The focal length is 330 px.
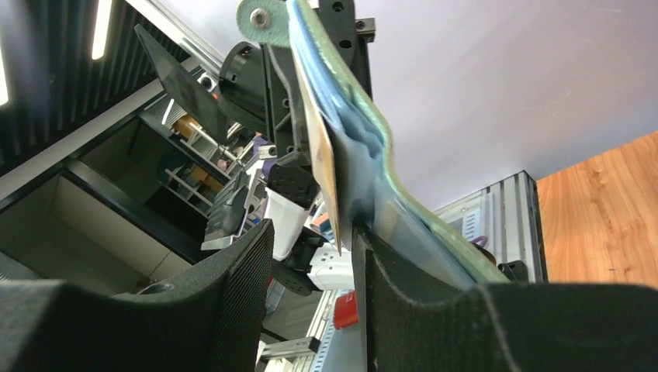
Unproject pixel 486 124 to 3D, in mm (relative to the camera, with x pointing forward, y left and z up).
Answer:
(596, -289, 107)

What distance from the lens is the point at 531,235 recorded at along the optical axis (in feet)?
1.706

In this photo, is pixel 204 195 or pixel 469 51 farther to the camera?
pixel 204 195

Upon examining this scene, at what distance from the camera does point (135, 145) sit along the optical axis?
4322mm

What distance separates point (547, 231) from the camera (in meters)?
0.501

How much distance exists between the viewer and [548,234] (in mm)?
496

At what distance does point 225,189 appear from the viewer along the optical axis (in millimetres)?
808

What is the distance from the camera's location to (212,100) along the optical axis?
57.7 centimetres

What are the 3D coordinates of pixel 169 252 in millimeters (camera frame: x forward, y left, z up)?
(3857, 1816, -794)

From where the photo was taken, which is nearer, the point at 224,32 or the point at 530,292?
the point at 530,292

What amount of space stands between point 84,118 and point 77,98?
0.419 m

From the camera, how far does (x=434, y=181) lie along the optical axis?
722mm

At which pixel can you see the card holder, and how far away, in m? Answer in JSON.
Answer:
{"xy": [373, 148], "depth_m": 0.106}

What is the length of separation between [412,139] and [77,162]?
161.73 inches

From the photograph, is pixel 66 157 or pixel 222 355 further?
pixel 66 157

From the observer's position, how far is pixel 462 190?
711mm

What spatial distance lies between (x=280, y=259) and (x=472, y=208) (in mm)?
407

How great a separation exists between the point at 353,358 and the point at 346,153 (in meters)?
0.650
